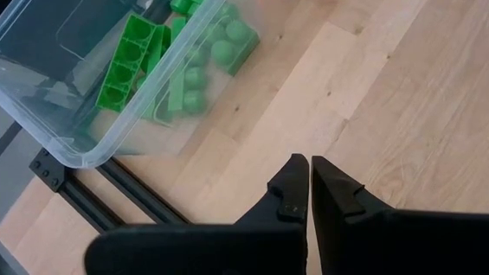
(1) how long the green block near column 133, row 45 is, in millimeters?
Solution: ~129 mm
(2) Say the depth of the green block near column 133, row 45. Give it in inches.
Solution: ~14.1 in
